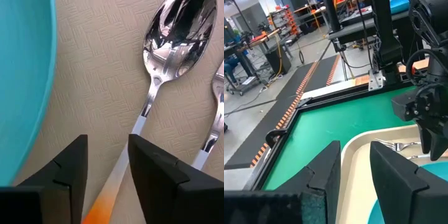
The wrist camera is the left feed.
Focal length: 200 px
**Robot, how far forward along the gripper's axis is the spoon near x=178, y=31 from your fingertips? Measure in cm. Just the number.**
2.9

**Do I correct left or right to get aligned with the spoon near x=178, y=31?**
right

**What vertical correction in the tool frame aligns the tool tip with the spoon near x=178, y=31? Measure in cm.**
up 5.8

